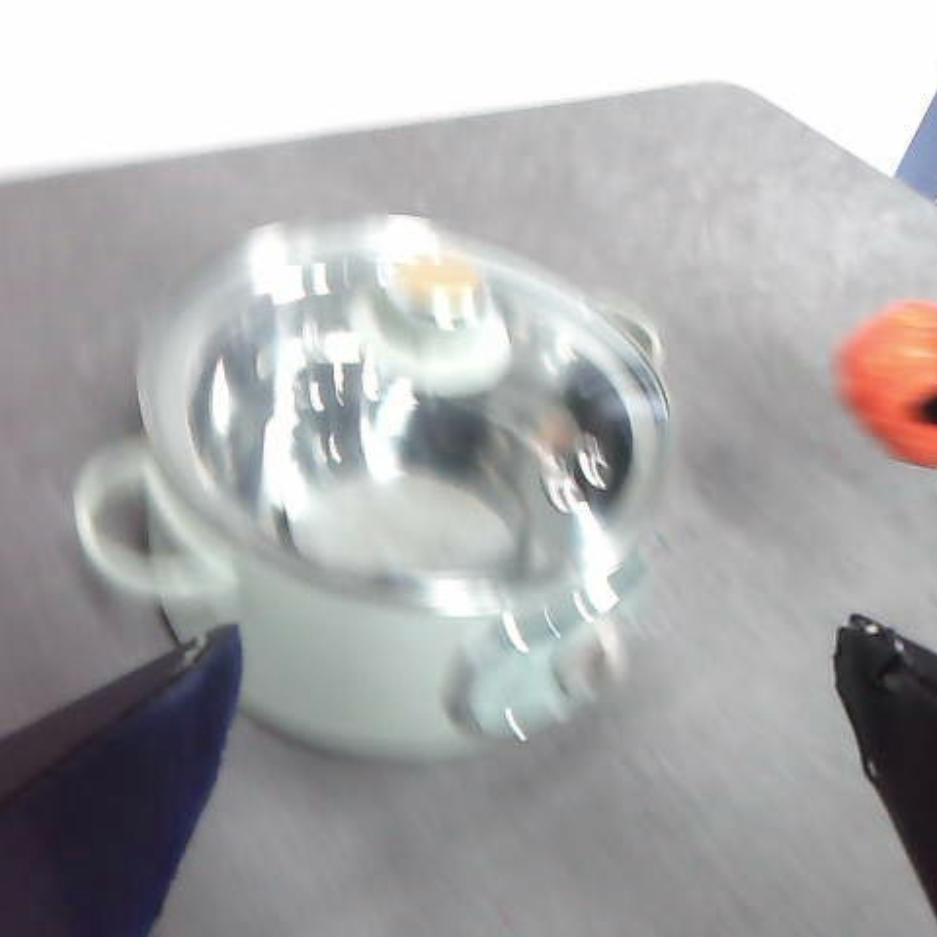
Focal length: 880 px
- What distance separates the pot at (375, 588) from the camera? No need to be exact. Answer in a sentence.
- The pot at (375, 588) has a depth from the camera of 33 cm.
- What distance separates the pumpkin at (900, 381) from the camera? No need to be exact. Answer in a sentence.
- The pumpkin at (900, 381) has a depth from the camera of 42 cm.
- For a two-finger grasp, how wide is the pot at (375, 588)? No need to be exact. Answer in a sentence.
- From the image, the width of the pot at (375, 588) is estimated at 23 cm.
